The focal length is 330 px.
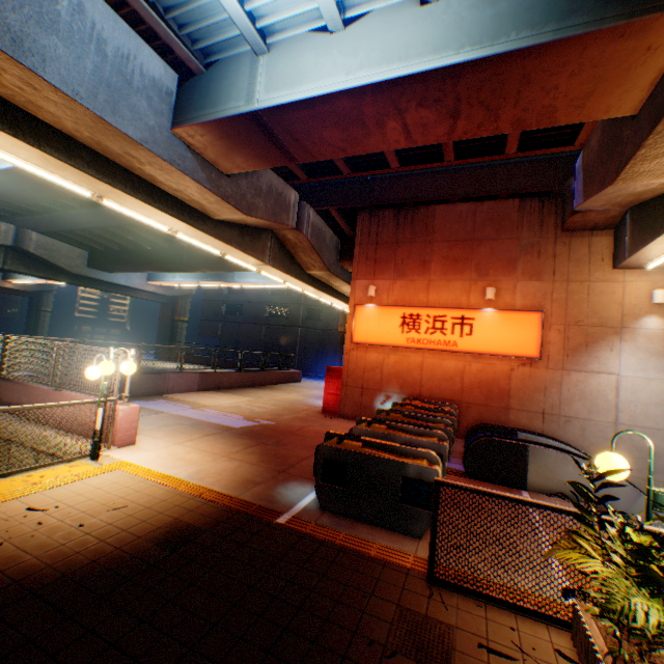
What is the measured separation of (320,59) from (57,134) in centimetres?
585

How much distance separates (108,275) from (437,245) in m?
28.1

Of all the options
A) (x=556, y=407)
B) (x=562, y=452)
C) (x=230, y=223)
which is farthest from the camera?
(x=230, y=223)

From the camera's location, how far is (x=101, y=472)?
19.9ft

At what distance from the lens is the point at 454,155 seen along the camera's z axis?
1076 centimetres

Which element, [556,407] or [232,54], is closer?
[232,54]

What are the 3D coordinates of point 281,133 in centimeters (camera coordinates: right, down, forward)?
(-119, -471, 787)

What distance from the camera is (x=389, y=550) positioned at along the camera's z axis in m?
4.51

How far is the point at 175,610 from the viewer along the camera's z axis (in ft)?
10.5

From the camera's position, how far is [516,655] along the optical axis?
307 cm

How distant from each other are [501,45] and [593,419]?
35.0 ft

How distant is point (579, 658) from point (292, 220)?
13.5 m

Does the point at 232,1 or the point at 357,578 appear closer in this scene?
the point at 357,578

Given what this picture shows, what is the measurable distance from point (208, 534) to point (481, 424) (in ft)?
26.0

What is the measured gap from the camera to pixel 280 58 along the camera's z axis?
705cm

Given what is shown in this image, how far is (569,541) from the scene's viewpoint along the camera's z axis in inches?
126

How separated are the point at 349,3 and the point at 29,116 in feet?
22.1

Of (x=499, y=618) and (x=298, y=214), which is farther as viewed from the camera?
(x=298, y=214)

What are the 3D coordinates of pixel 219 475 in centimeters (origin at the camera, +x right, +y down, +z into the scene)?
(-220, 281, 650)

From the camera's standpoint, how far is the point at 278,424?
11273 millimetres

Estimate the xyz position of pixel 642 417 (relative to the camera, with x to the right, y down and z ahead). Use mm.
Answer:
(9462, 2606, 10109)

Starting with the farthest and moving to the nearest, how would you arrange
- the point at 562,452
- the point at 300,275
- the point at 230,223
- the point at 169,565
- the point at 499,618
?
the point at 300,275 > the point at 230,223 > the point at 562,452 > the point at 169,565 > the point at 499,618

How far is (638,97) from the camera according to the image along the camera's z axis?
5895 mm
